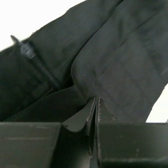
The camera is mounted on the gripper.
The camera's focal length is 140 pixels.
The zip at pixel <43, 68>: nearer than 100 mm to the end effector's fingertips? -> yes
